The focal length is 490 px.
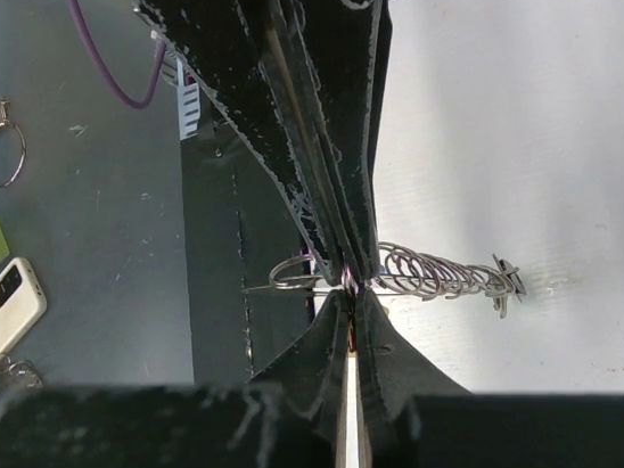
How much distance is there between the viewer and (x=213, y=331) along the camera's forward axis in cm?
46.5

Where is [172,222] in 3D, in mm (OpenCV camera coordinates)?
(-139, -11, 509)

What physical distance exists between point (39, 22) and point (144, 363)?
0.465 meters

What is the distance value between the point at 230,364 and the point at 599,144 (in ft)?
1.153

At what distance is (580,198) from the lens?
1.079 ft

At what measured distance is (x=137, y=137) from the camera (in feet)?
1.803

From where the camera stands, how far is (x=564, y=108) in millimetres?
342

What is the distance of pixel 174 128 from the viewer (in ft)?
1.720

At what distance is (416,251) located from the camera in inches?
15.03

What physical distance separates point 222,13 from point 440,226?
1.016ft

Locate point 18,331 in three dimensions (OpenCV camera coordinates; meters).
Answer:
(-0.332, 0.112, 0.586)

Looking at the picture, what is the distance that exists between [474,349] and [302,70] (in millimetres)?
305

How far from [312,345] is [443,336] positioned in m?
0.288

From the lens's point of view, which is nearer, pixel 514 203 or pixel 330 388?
pixel 330 388

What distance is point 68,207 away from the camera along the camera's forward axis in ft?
1.924

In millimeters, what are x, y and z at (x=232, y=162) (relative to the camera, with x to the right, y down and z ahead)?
(-74, -68, 479)

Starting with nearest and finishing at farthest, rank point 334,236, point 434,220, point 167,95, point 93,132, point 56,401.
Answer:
point 56,401, point 334,236, point 434,220, point 167,95, point 93,132

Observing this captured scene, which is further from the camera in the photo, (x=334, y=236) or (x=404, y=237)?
(x=404, y=237)

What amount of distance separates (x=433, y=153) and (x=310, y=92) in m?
0.304

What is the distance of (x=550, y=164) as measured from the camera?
0.341m

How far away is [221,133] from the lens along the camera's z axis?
490 mm

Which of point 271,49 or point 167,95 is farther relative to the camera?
point 167,95

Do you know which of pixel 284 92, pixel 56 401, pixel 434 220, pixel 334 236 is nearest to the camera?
pixel 56 401
